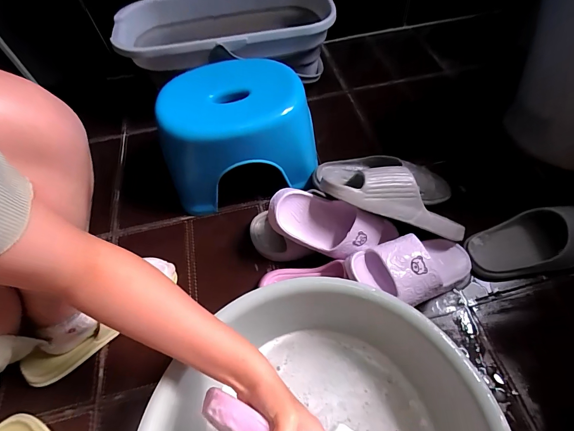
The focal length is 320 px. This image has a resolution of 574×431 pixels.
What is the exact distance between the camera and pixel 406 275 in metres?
0.47

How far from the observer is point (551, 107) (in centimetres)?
70.2

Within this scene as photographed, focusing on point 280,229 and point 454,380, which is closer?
point 454,380

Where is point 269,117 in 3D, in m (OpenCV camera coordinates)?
(-0.031, -0.172, 0.548)

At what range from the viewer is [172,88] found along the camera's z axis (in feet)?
1.93

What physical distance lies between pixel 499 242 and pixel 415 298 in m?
0.24

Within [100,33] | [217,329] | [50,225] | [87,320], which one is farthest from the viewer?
[100,33]

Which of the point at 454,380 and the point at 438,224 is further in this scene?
the point at 438,224

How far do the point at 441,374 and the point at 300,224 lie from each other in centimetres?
29.2

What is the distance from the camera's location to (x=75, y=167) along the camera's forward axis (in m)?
0.32

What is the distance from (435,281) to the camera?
1.573 feet

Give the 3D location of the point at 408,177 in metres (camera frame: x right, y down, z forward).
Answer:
(0.199, -0.062, 0.514)

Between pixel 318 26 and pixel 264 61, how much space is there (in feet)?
0.68

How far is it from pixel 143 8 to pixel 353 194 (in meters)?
0.78

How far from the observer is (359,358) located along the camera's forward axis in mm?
487

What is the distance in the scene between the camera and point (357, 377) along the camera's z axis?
480mm

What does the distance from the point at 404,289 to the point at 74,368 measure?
532 millimetres

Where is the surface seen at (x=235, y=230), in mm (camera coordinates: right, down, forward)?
(-106, 30, 664)

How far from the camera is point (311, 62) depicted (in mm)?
823

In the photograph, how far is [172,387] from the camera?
0.38m

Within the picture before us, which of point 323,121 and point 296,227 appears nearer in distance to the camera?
point 296,227

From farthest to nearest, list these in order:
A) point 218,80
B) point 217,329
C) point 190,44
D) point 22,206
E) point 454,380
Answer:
point 190,44, point 218,80, point 454,380, point 217,329, point 22,206

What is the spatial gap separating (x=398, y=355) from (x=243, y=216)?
1.239ft
